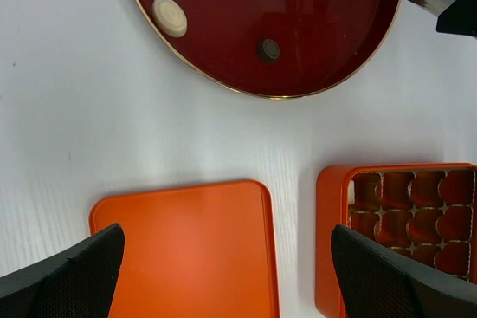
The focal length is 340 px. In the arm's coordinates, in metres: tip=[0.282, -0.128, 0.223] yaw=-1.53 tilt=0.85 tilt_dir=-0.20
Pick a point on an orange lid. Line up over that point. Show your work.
Orange lid: pixel (196, 295)
Going straight down, the gripper lands at: (177, 196)
Error right in the image ~ 0.019 m
Error up in the image ~ -0.107 m
Image right, in the arm's axes = (cos(yaw), sin(yaw)) = (cos(-1.53), sin(-1.53)) = (0.041, -0.999)
Image up, in the arm's axes = (-sin(yaw), cos(yaw)) = (0.999, 0.041)
Move = error right * image right + error up * image up = 0.019 * (0.041, -0.999) + (-0.107) * (0.999, 0.041) = (-0.106, -0.023) m
Goal = tip + move = (0.282, -0.128) + (-0.106, -0.023) = (0.176, -0.151) m
Length of the move = sqrt((-0.106)**2 + (-0.023)**2) = 0.108 m
Lined up before the move (within 0.02 m)? 0.108 >= 0.02, so no
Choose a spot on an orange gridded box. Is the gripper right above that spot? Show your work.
Orange gridded box: pixel (419, 210)
Going straight down, the gripper lands at: (177, 196)
Error right in the image ~ 0.261 m
Error up in the image ~ -0.018 m
Image right, in the arm's axes = (cos(yaw), sin(yaw)) = (cos(-1.53), sin(-1.53)) = (0.041, -0.999)
Image up, in the arm's axes = (-sin(yaw), cos(yaw)) = (0.999, 0.041)
Move = error right * image right + error up * image up = 0.261 * (0.041, -0.999) + (-0.018) * (0.999, 0.041) = (-0.007, -0.261) m
Goal = tip + move = (0.282, -0.128) + (-0.007, -0.261) = (0.275, -0.389) m
Length of the move = sqrt((-0.007)**2 + (-0.261)**2) = 0.261 m
Lined up (within 0.02 m)? 0.261 >= 0.02, so no
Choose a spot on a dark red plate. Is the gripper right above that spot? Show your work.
Dark red plate: pixel (326, 29)
Going straight down, the gripper lands at: (177, 196)
Error right in the image ~ 0.163 m
Error up in the image ~ 0.182 m
Image right, in the arm's axes = (cos(yaw), sin(yaw)) = (cos(-1.53), sin(-1.53)) = (0.041, -0.999)
Image up, in the arm's axes = (-sin(yaw), cos(yaw)) = (0.999, 0.041)
Move = error right * image right + error up * image up = 0.163 * (0.041, -0.999) + 0.182 * (0.999, 0.041) = (0.189, -0.155) m
Goal = tip + move = (0.282, -0.128) + (0.189, -0.155) = (0.471, -0.283) m
Length of the move = sqrt(0.189**2 + (-0.155)**2) = 0.244 m
Lined up (within 0.02 m)? 0.244 >= 0.02, so no
